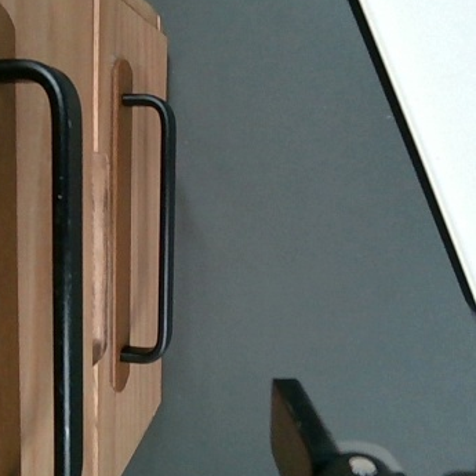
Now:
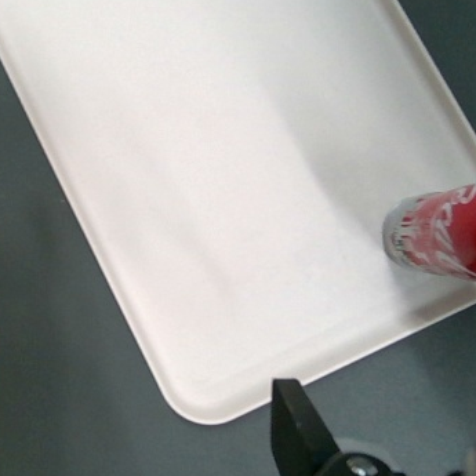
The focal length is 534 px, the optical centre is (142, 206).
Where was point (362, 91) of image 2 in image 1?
out of view
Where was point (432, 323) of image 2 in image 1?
out of view
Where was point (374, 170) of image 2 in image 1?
out of view
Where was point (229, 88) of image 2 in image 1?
out of view
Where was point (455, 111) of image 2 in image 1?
out of view
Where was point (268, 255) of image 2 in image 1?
out of view
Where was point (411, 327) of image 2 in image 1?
out of view
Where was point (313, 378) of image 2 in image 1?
out of view
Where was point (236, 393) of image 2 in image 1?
out of view
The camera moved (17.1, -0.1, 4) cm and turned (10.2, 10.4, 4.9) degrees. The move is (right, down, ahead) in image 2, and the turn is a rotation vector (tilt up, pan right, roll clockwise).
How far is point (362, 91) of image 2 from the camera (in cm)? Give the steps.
Match in image 1: out of view, so can't triangulate
Estimated depth ≈ 37.9 cm
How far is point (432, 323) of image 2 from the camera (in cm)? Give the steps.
Match in image 1: out of view, so can't triangulate
Estimated depth ≈ 36.5 cm
